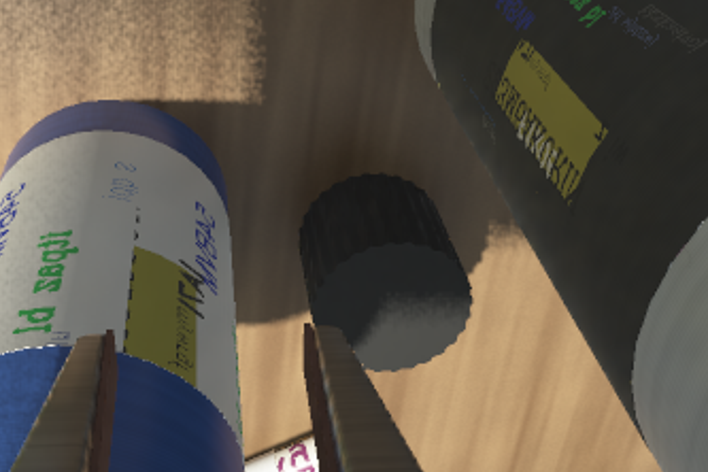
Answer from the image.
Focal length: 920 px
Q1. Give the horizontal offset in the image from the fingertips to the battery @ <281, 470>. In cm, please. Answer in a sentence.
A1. Taken left-right from the claw, the battery @ <281, 470> is located 1.9 cm to the right.

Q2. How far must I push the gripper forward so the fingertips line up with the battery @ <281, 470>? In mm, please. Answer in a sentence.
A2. In the gripper's forward direction, the gap from the tips to the battery @ <281, 470> measures 84 mm.

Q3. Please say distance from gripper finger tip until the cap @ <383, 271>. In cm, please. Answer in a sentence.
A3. The cap @ <383, 271> is located 8.5 cm from the end effector's fingertips.

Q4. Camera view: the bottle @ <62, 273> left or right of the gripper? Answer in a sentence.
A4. To center on the bottle @ <62, 273>, the arm must translate left.

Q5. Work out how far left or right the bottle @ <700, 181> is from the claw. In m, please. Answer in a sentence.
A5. For the fingers to line up with the bottle @ <700, 181>, the hand should shift 0.047 m to the right.

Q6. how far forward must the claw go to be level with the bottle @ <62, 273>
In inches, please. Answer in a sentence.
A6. The axial distance from the jaws to the bottle @ <62, 273> is 1.3 in.

